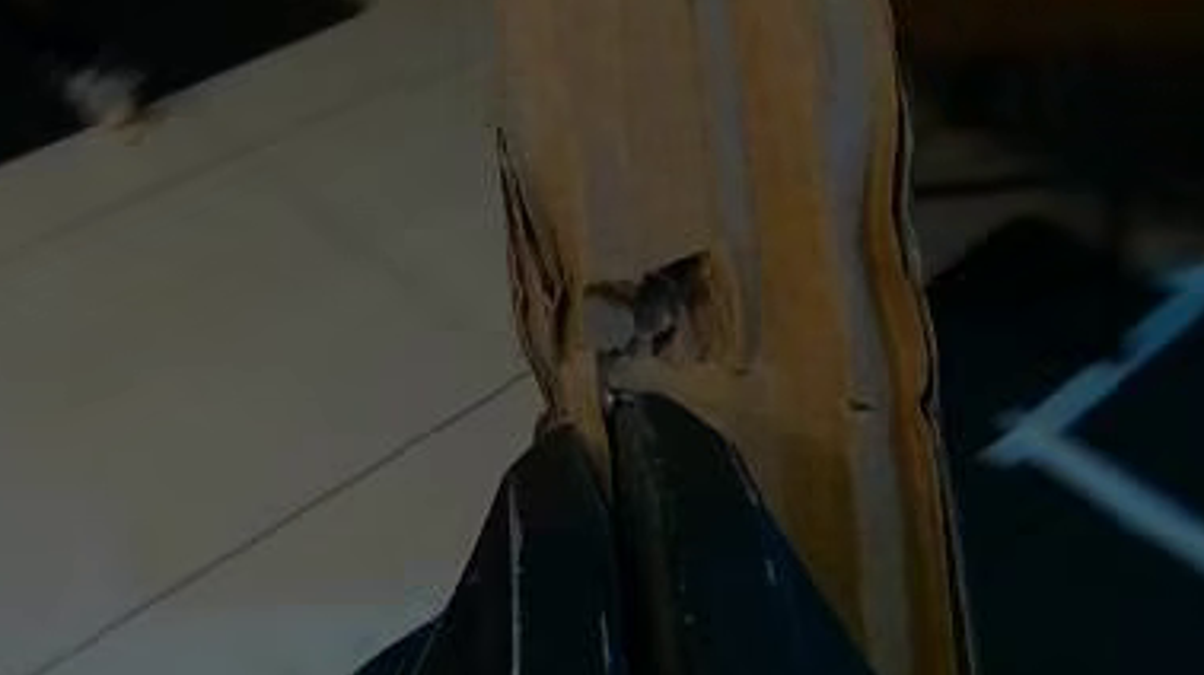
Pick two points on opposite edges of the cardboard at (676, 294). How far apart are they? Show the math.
Actual size ~ 3.9 cm
Edges: (517, 317), (914, 260)
Size in the image = sqrt((914 - 517)**2 + (317 - 260)**2) = 401 px
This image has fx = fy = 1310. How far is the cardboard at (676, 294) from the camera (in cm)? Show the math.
Depth = focal length * actual size / size in the image = 1310 * 3.9 / 401 = 12.7 cm
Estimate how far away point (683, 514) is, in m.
0.088
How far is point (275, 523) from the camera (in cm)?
108.9
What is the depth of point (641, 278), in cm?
12.3
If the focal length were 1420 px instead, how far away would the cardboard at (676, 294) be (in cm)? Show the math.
Depth = focal length * actual size / size in the image = 1420 * 3.9 / 401 = 13.8 cm
